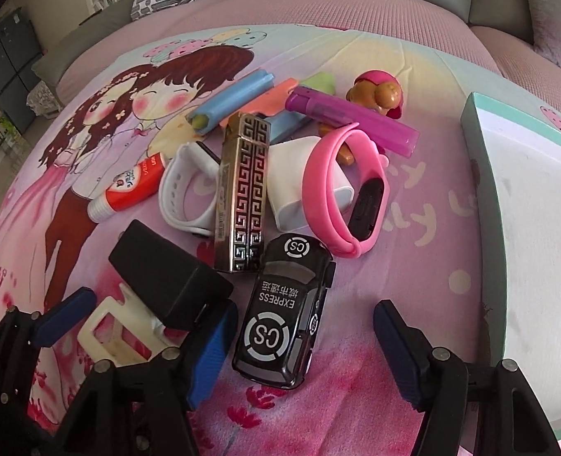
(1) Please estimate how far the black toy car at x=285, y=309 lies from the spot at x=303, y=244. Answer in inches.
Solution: 1.3 inches.
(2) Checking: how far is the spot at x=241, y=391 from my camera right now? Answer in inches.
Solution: 4.0 inches.
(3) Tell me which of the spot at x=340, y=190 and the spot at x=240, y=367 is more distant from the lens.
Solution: The spot at x=340, y=190.
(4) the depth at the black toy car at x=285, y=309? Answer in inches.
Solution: 3.6 inches.
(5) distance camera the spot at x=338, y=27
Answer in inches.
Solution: 10.6 inches.
